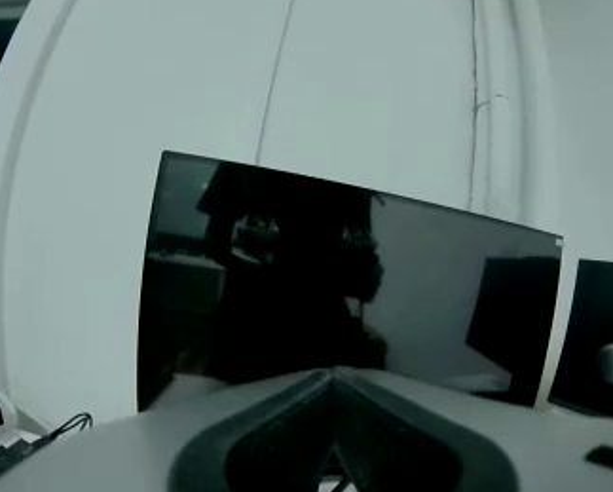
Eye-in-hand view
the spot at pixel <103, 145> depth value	43 centimeters
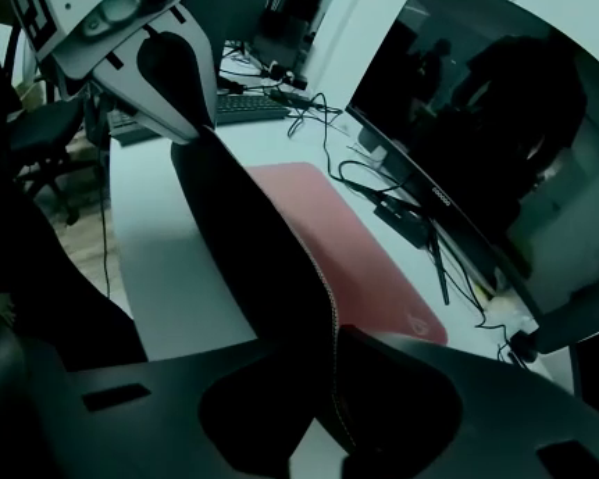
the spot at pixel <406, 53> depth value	27 centimeters
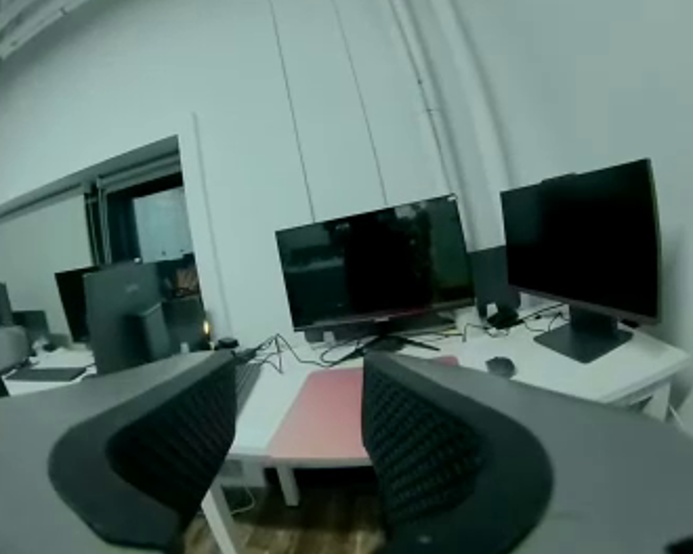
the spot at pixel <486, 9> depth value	102 centimeters
